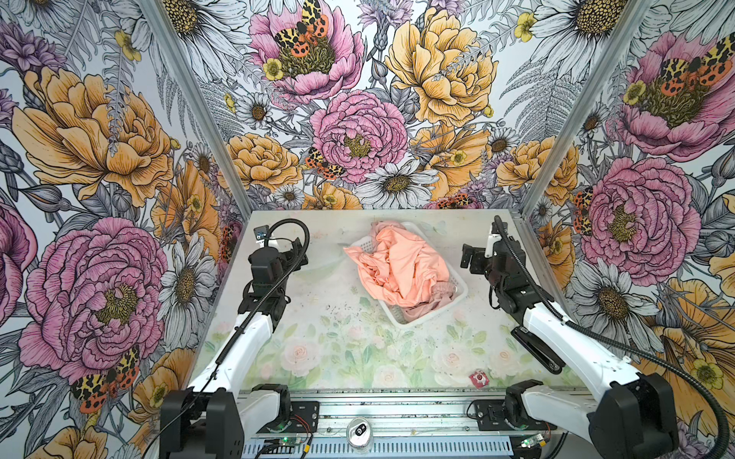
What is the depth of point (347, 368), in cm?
83.5
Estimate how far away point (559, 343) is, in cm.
51.2
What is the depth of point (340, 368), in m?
0.836
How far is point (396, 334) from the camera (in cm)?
90.1
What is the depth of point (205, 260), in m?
0.970
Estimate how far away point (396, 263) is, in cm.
91.4
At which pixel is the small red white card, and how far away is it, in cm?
(479, 379), 76.5 cm
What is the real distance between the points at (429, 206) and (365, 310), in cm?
56.4
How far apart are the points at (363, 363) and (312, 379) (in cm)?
14.8
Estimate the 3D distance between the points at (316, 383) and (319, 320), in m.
0.184
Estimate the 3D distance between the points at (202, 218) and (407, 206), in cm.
78.1
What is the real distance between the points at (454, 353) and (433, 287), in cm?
20.8
